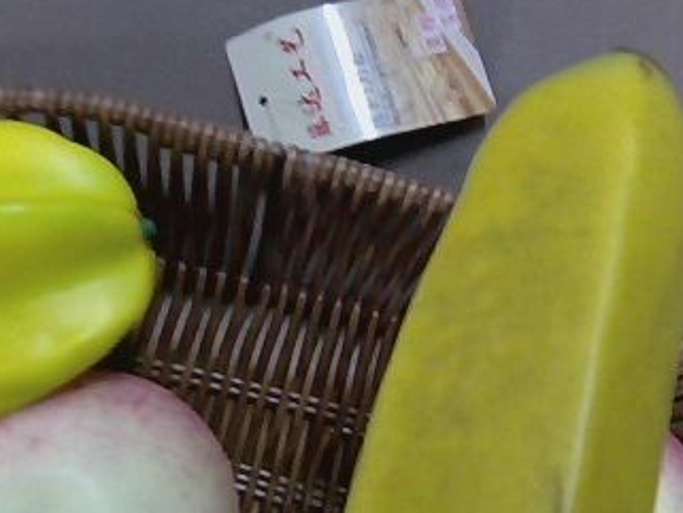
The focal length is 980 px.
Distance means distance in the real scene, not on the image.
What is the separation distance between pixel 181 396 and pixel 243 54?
10.2 centimetres

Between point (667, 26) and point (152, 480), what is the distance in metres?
0.206

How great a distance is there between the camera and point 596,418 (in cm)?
11.2

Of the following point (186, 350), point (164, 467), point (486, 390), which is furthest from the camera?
point (186, 350)

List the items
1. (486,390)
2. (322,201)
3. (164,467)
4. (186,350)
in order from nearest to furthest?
1. (486,390)
2. (164,467)
3. (322,201)
4. (186,350)

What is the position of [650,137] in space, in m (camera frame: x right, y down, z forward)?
(0.041, -0.016, 0.131)

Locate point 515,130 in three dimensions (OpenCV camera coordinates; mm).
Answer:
(25, -18, 140)

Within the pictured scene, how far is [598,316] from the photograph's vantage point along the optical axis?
117mm

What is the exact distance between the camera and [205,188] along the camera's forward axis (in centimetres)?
26.0

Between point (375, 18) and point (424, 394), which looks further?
point (375, 18)

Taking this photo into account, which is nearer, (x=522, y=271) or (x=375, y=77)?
(x=522, y=271)

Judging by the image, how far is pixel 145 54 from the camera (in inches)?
11.56

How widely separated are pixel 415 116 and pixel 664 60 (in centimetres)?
8.3

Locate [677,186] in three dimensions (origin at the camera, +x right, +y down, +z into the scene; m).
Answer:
(0.045, -0.009, 0.133)

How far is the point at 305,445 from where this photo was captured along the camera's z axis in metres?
0.286

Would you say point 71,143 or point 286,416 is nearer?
point 71,143

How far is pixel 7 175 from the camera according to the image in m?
0.222

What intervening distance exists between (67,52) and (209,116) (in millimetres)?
45

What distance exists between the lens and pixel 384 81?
289 millimetres

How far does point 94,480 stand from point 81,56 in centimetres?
13.4

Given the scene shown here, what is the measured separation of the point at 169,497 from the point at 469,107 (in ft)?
0.471

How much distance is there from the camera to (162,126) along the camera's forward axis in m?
0.247

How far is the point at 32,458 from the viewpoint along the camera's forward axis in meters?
0.214
